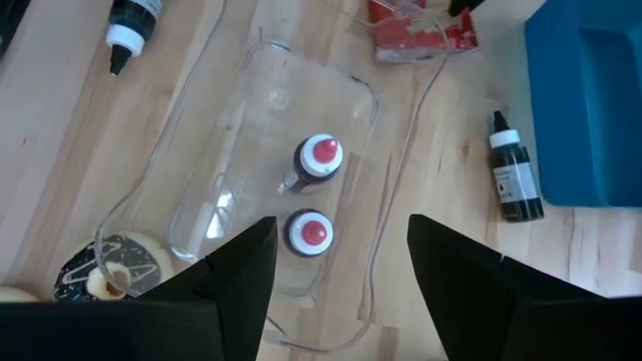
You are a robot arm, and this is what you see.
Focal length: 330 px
1. How long is the black bottle located at <523, 210> please?
Options: 12cm | 47cm | 6cm | 24cm
12cm
2. Which one is farther, camera-wise: the donut located at <136, 261> or the black bottle located at <523, 210>?
Options: the donut | the black bottle
the black bottle
